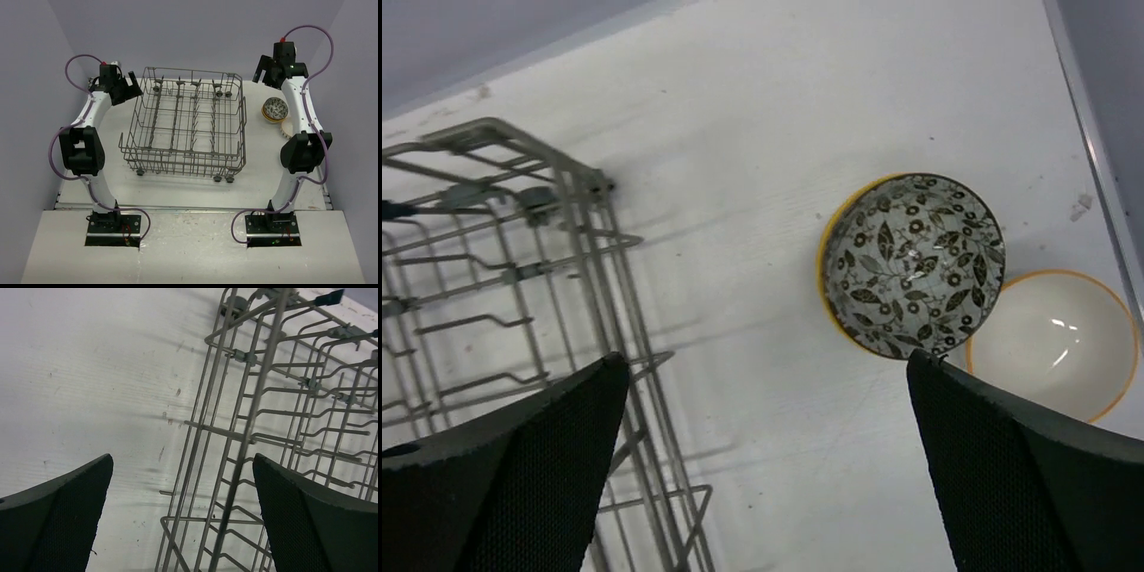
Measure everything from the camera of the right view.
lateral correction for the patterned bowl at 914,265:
right
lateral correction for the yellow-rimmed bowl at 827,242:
right
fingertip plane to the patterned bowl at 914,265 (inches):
5.6
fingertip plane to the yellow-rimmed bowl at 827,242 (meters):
0.150
